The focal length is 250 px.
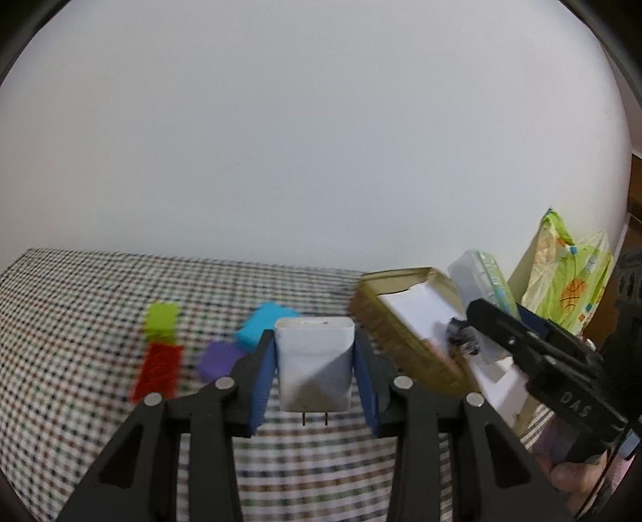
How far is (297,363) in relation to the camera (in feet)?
0.376

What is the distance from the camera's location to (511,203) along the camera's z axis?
0.470m

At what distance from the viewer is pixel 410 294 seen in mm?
372

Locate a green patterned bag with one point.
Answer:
[570, 273]

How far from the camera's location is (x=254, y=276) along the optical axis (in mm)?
369

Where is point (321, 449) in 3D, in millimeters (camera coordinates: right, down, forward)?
(6, 147, 167)

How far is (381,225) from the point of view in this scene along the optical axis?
1.412ft

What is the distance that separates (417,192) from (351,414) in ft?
1.257

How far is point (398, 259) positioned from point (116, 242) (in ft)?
1.785

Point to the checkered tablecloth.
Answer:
(80, 289)

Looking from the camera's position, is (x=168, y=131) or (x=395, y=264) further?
(x=395, y=264)

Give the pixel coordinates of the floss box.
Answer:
(482,281)

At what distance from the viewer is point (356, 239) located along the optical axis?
1.428ft

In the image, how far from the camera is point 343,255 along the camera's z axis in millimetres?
446

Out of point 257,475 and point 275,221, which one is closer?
point 257,475

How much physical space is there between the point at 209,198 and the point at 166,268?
0.416 feet

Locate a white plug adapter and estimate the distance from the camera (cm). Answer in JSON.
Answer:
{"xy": [315, 363], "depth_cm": 11.5}

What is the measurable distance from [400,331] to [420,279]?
0.188 m

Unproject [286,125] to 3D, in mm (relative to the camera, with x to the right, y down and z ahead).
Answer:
(-41, -215, 306)

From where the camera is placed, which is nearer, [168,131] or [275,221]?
[168,131]

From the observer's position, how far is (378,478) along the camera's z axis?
0.484 feet
